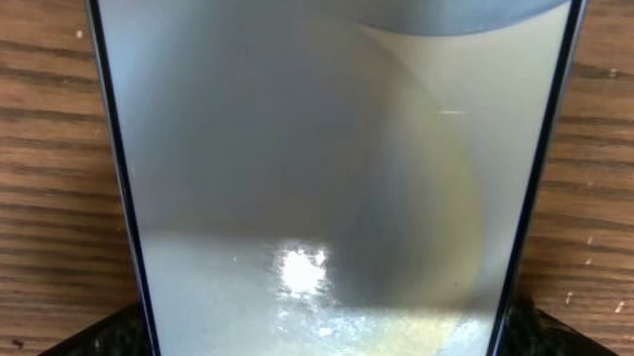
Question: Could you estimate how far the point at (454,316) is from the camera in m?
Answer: 0.087 metres

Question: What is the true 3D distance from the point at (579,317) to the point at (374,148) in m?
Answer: 0.066 metres

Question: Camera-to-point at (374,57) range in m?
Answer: 0.068 metres

